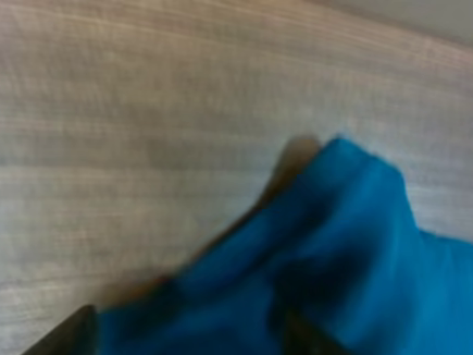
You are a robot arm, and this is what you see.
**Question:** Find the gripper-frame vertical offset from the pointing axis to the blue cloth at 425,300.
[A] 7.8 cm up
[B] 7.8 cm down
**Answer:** B

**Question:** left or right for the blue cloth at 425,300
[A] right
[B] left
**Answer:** A

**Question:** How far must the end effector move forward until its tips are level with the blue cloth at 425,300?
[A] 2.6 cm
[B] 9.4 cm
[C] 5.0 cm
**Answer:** B

